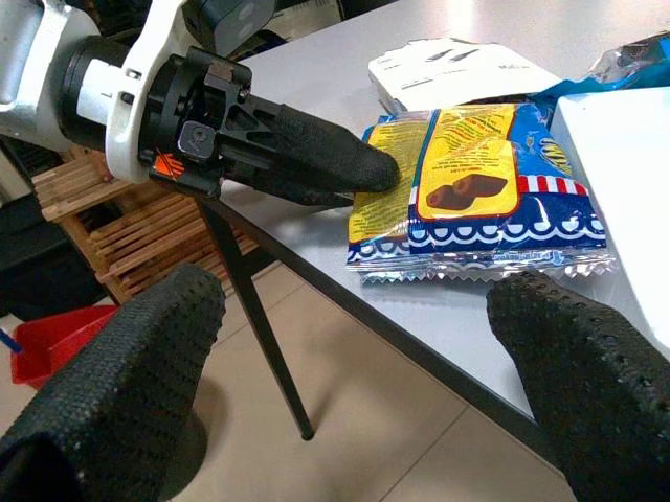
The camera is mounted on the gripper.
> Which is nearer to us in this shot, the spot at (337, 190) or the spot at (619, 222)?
the spot at (619, 222)
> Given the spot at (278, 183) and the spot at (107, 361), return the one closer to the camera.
the spot at (107, 361)
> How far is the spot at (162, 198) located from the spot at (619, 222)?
roughly 1136 mm
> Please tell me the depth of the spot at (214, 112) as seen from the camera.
roughly 180 mm
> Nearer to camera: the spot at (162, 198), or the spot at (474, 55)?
the spot at (474, 55)
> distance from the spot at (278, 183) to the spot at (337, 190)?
roughly 31 mm
